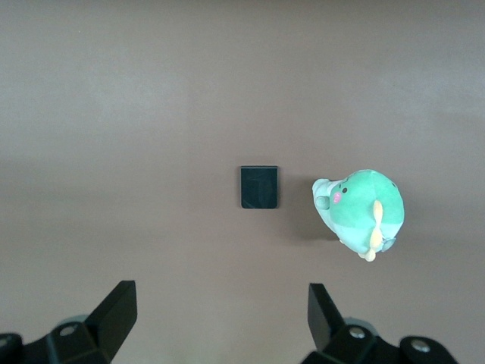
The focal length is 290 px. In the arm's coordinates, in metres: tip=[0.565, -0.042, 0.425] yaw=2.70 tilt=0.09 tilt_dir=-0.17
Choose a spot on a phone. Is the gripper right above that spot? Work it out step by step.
Phone: at (259, 187)
Going straight down, the gripper lands at: (254, 183)
Error right in the image ≈ 0.010 m
Error up in the image ≈ -0.007 m
Image right, in the arm's axes = (cos(yaw), sin(yaw)) = (cos(2.70), sin(2.70)) = (-0.904, 0.427)
Image up, in the arm's axes = (-sin(yaw), cos(yaw)) = (-0.427, -0.904)
Move = error right · image right + error up · image up = 0.010 · (-0.904, 0.427) + (-0.007) · (-0.427, -0.904) = (-0.006, 0.011) m
Target = tip + move = (0.565, -0.042) + (-0.006, 0.011) = (0.559, -0.031) m
Distance to move = √((-0.006)² + 0.011²) = 0.013 m
Lined up (within 0.02 m)? 0.013 < 0.02, so yes
